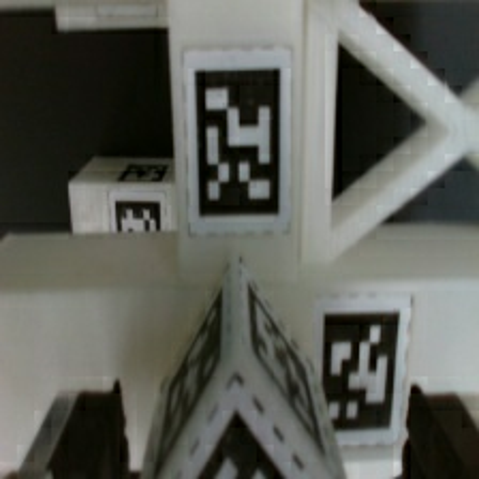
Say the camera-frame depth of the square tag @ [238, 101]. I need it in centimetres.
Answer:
The depth is 7.9 cm.
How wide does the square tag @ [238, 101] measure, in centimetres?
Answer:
Around 2.4 cm, I'd say.
